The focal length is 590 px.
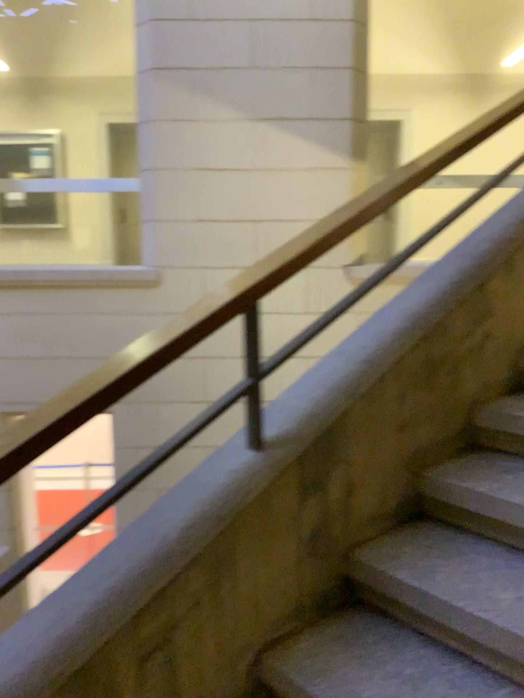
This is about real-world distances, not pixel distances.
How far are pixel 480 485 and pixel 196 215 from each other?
378cm

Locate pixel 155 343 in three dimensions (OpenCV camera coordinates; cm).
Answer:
(-23, 0, 127)

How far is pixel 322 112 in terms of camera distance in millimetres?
4832

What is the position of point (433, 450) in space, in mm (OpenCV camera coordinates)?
(555, 348, 1879)

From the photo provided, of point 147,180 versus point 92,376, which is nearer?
point 92,376

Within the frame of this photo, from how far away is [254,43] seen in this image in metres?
4.77

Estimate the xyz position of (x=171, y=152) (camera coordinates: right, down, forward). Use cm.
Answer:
(-74, -158, 489)

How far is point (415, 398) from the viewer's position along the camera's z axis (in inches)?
70.3

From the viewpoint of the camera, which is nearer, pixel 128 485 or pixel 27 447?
pixel 27 447

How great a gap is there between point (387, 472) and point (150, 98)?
4.12 metres

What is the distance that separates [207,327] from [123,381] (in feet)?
0.79

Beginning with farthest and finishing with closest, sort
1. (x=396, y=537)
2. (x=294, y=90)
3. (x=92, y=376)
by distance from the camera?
(x=294, y=90), (x=396, y=537), (x=92, y=376)

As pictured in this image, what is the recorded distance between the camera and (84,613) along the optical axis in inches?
49.1

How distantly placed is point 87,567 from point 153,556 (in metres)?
0.17

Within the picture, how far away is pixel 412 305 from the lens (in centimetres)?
198

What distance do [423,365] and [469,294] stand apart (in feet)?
1.10

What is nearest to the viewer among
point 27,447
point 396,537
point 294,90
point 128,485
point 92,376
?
point 27,447

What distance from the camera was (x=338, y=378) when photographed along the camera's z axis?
1734 millimetres

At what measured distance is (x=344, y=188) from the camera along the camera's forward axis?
16.3 ft

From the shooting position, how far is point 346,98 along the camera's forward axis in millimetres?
4801

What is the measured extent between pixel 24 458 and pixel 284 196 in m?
4.14

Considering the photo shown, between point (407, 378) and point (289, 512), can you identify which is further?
point (407, 378)

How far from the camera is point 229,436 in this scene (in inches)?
65.8
